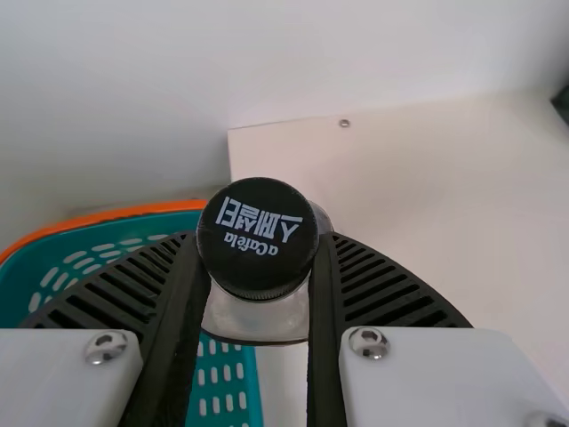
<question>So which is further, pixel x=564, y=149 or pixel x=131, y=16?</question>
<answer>pixel x=564, y=149</answer>
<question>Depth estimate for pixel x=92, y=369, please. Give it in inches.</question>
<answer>2.4 inches</answer>
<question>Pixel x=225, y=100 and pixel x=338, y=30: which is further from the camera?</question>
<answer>pixel x=225, y=100</answer>
